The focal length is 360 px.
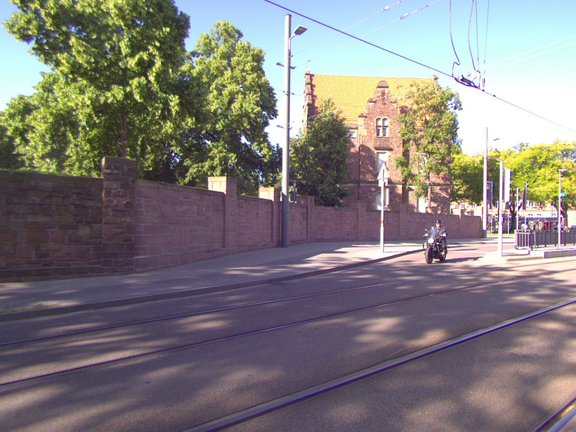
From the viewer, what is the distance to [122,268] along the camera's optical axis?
8.97 meters

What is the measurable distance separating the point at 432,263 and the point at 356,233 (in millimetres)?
11484

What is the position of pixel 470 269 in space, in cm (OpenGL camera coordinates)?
(579, -164, -1153)

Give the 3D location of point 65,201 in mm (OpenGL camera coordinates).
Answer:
(-5121, 324, -8383)

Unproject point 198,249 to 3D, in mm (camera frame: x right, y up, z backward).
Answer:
(-2815, -1022, -11489)

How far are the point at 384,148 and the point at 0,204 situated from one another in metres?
40.6

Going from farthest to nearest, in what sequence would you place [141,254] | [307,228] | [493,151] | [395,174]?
[493,151] → [395,174] → [307,228] → [141,254]

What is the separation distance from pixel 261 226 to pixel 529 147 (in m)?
49.8

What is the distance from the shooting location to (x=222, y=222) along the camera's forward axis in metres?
12.8

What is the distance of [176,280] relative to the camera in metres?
8.04

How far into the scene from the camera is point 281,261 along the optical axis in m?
11.5

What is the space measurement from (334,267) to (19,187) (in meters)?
8.47

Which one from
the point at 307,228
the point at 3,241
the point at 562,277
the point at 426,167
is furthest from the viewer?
the point at 426,167

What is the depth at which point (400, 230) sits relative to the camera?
27655mm

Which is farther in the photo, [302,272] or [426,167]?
[426,167]

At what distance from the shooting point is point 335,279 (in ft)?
30.2

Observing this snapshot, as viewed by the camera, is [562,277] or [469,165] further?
[469,165]

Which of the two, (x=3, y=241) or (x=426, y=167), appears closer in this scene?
(x=3, y=241)

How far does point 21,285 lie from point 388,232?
23383mm

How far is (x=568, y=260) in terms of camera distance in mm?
14967

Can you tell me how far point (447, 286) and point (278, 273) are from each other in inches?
162

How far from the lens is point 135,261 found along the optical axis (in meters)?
9.13

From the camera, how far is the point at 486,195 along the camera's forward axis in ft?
141
